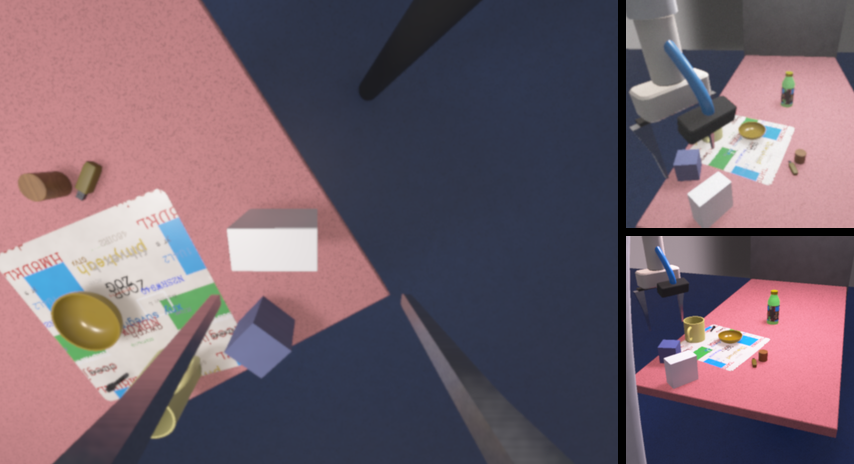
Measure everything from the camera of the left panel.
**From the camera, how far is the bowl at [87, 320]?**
362 millimeters.

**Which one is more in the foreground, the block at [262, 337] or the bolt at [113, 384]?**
The block.

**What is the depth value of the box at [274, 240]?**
231 millimeters.

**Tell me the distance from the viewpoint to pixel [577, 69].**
1034 millimeters.

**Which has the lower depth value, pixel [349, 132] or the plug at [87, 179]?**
The plug at [87, 179].

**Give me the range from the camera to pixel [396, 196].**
1217 millimeters.

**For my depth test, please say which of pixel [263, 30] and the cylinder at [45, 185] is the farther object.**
Pixel [263, 30].

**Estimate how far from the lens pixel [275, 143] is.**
284 millimeters.

